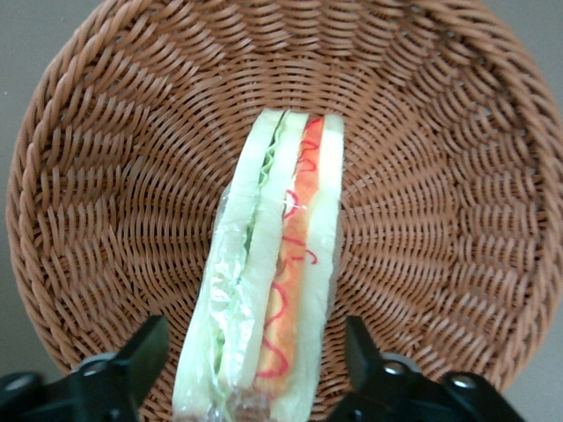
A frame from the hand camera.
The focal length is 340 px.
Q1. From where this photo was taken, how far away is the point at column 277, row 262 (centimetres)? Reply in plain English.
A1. In this image, the depth of the point at column 277, row 262 is roughly 13.6 centimetres.

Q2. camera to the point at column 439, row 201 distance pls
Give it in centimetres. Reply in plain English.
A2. The point at column 439, row 201 appears at a camera distance of 21.4 centimetres.

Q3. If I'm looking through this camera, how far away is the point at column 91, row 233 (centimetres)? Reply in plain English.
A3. The z-distance from the camera to the point at column 91, row 233 is 20.6 centimetres.

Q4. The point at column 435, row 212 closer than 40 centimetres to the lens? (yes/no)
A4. yes

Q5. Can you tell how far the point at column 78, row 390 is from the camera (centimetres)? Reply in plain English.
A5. The distance between the lens and the point at column 78, row 390 is 9.8 centimetres.

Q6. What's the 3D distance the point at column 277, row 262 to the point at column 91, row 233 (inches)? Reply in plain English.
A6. Going straight from the point at column 277, row 262 to the point at column 91, row 233 covers 5.3 inches.

